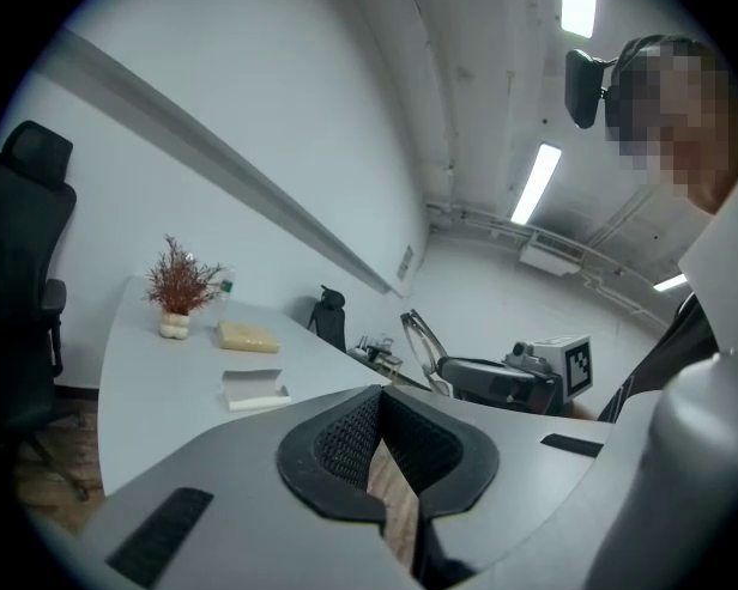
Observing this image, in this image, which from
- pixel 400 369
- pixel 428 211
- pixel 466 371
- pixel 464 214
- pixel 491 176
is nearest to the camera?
pixel 466 371

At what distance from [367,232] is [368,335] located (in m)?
1.76

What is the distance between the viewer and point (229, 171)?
73.9cm

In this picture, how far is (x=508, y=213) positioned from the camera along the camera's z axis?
2326 millimetres

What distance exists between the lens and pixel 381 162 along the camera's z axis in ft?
5.09

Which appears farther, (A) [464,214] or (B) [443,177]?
(A) [464,214]

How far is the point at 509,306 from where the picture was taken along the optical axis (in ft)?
8.78

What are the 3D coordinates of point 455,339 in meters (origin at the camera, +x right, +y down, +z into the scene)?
(1.543, 0.792, 2.975)

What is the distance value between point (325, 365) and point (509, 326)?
3215 mm

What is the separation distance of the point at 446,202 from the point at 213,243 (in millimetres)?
2965

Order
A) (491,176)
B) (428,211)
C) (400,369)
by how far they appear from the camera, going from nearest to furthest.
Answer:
(491,176), (428,211), (400,369)

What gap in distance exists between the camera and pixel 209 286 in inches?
19.20

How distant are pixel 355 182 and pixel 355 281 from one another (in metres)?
1.11

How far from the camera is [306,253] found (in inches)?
56.12

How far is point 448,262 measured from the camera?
10.839 feet

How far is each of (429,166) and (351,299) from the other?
2078 mm

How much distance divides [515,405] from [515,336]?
3.41 m

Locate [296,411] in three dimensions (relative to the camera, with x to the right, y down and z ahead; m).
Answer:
(-0.032, 0.051, 0.069)

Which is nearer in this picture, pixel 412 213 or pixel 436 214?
pixel 412 213

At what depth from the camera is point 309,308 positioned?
5.484ft

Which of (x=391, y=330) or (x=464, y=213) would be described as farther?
(x=391, y=330)

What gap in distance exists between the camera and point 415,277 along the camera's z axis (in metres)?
3.52

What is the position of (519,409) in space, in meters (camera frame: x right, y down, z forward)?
(0.162, 0.126, 0.140)
